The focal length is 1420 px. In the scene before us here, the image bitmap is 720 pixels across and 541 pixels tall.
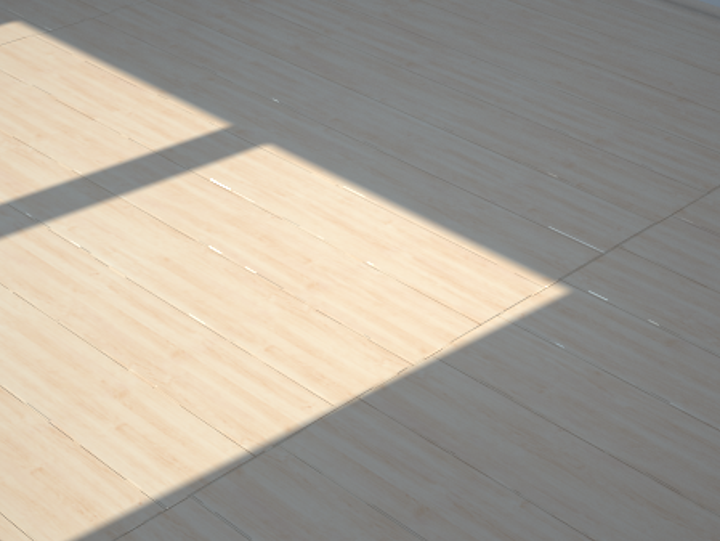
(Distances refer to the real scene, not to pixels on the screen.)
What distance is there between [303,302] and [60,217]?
2.75 feet

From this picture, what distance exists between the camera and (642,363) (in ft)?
11.3

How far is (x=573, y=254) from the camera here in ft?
12.8

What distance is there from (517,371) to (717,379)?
0.49 meters

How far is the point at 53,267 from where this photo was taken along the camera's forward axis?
387 cm

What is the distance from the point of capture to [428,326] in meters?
3.60

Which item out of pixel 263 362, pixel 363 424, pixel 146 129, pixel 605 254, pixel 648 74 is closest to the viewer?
pixel 363 424

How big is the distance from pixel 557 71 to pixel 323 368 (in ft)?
6.32

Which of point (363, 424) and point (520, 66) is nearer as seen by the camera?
point (363, 424)

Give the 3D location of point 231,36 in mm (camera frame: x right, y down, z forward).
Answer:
(-458, -839, 5225)

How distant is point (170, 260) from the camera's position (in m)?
3.89

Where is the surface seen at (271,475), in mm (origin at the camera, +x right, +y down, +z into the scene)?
(-193, 450, 3107)

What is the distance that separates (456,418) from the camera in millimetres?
3274

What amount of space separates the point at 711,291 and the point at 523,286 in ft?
1.64

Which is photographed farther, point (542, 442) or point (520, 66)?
point (520, 66)

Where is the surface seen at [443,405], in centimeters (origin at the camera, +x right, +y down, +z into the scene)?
(20, 32, 332)

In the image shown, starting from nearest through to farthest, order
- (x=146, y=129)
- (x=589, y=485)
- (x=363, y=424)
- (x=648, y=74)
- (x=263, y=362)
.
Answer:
1. (x=589, y=485)
2. (x=363, y=424)
3. (x=263, y=362)
4. (x=146, y=129)
5. (x=648, y=74)

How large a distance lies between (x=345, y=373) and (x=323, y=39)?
6.79 ft

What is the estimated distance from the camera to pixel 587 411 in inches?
129

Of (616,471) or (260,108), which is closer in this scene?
(616,471)

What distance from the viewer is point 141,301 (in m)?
3.72

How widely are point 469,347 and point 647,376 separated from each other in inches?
17.5

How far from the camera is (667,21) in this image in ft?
17.5
